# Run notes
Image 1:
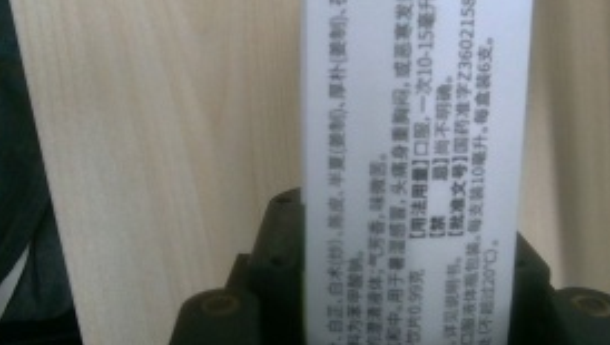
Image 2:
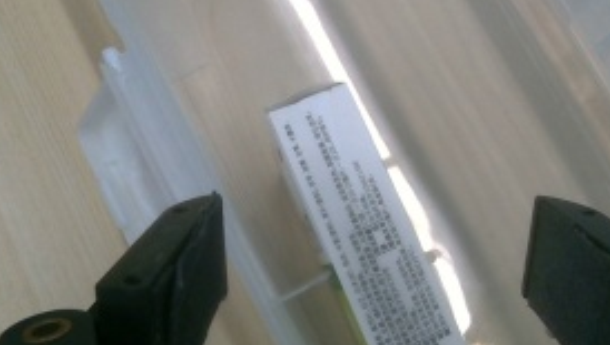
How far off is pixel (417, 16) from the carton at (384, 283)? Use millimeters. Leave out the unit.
177
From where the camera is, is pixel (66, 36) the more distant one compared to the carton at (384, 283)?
yes
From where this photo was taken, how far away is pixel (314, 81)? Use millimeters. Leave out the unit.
260
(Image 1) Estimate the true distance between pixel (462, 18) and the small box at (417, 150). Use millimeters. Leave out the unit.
18
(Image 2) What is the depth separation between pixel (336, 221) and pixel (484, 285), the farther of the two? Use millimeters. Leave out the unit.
94
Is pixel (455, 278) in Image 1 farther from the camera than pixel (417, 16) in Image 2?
no
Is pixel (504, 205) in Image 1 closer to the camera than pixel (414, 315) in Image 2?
yes
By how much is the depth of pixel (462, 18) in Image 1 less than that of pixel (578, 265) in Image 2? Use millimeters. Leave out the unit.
20
